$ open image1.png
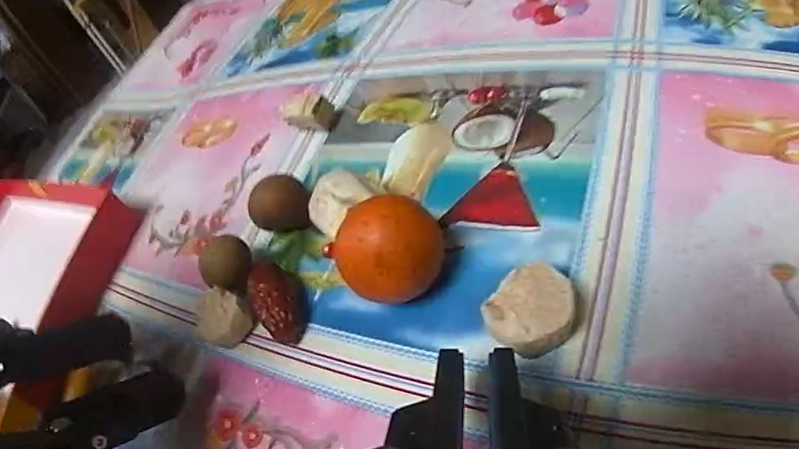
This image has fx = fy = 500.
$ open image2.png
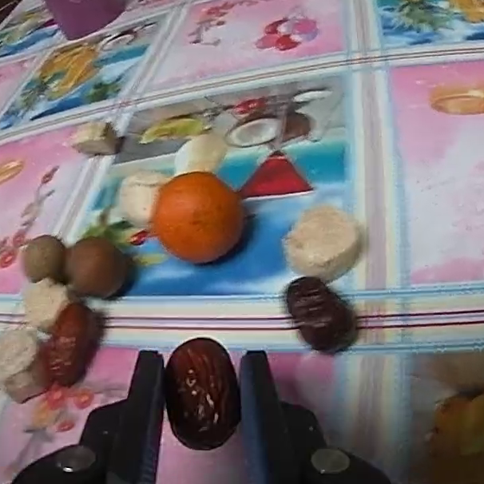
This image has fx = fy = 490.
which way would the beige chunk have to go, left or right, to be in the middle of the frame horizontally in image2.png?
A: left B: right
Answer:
A
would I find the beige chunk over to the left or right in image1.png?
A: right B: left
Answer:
A
